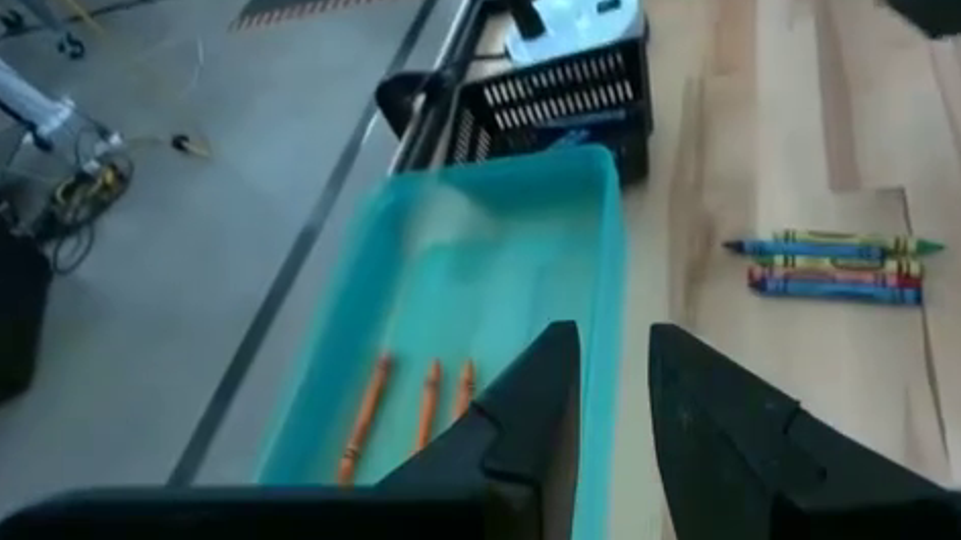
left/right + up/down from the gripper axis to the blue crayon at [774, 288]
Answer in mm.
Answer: 115 millimetres right, 103 millimetres down
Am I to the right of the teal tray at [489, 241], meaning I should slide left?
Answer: yes
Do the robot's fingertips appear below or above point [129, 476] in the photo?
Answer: above
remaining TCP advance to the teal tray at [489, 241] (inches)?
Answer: 14.1 inches
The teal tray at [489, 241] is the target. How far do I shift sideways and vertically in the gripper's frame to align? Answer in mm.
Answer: 60 millimetres left, 114 millimetres down
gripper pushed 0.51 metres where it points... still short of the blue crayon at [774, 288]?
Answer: no
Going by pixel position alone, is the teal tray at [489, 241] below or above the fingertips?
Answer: above
